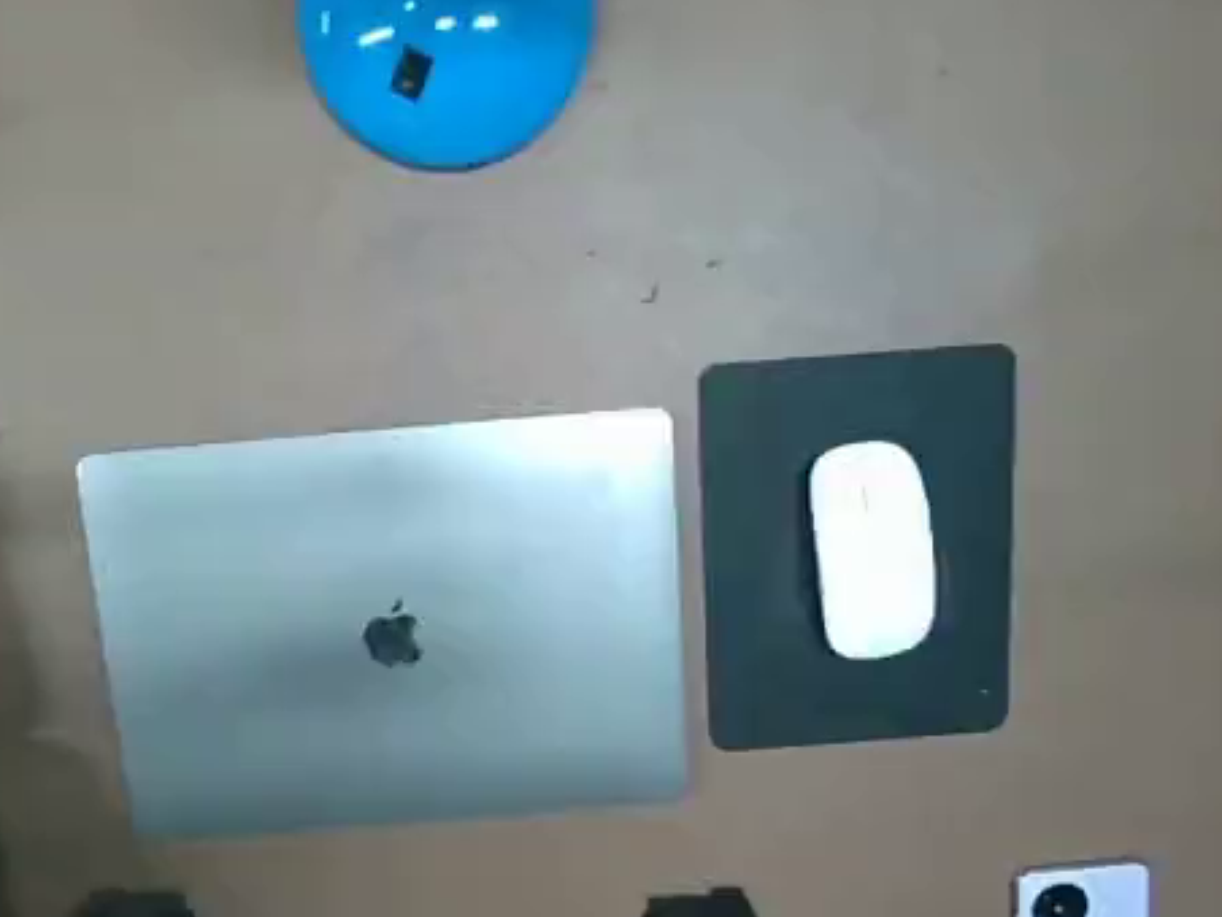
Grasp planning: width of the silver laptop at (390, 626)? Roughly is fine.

About 21 centimeters, judging by the image.

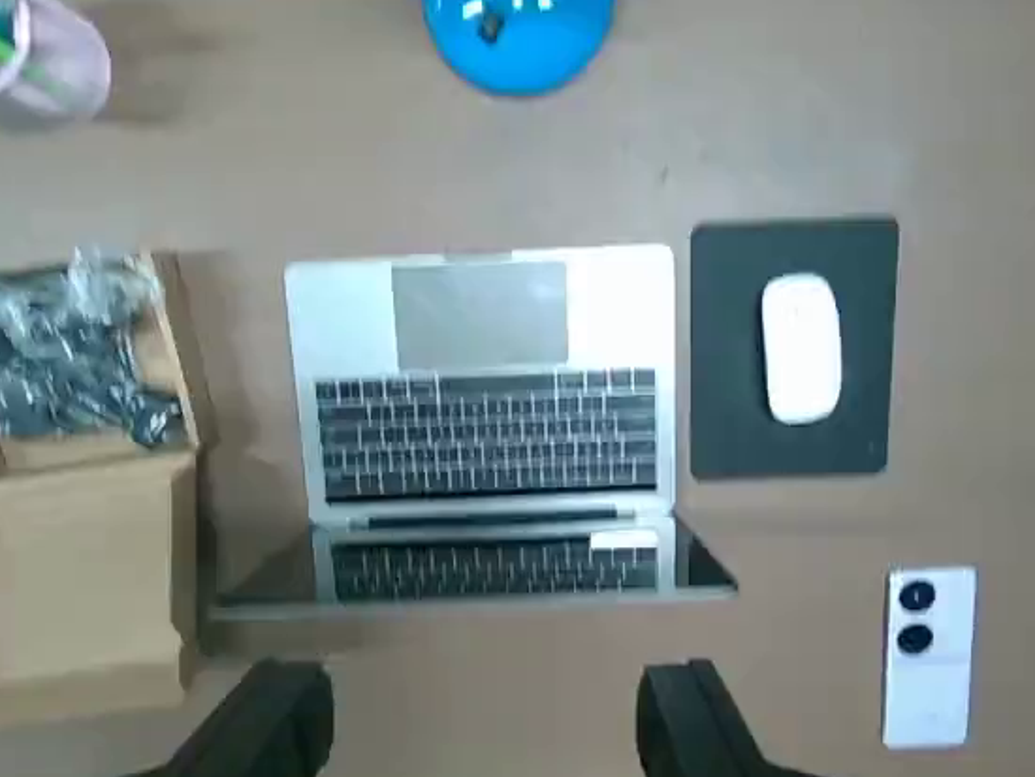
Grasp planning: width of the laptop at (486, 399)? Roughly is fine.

About 31 centimeters, judging by the image.

